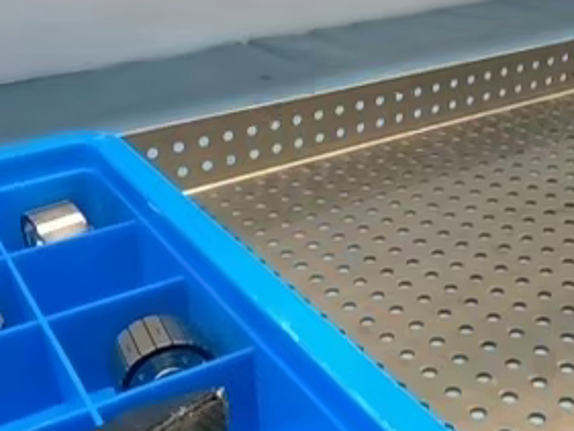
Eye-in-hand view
(1) Give the depth of the surface at x=528, y=370 relative to the camera.
Solution: 11.7 inches
(2) Give the depth of the surface at x=295, y=217 relative to the camera.
Solution: 17.0 inches
(3) Give the depth of the surface at x=23, y=235 relative to the camera.
Solution: 14.0 inches
(4) Give the depth of the surface at x=266, y=9 relative to the camera.
Solution: 29.1 inches
(5) Give the depth of the surface at x=97, y=221 relative to the camera.
Solution: 14.7 inches
(6) Give the depth of the surface at x=513, y=423 relative to the camera.
Solution: 10.7 inches
